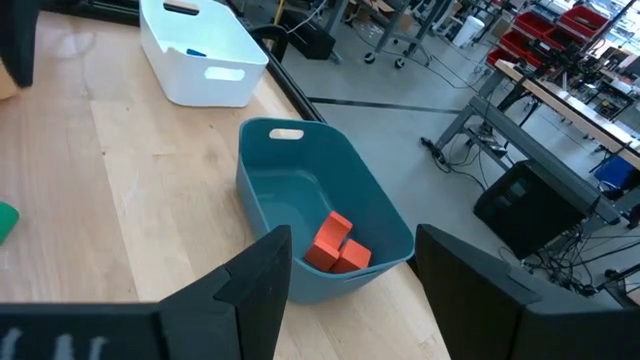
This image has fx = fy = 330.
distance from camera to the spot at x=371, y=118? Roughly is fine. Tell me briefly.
About 2.6 m from the camera.

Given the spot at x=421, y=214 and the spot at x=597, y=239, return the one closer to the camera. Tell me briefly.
The spot at x=421, y=214.

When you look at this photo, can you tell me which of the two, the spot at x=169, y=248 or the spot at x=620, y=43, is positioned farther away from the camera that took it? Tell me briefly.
the spot at x=620, y=43

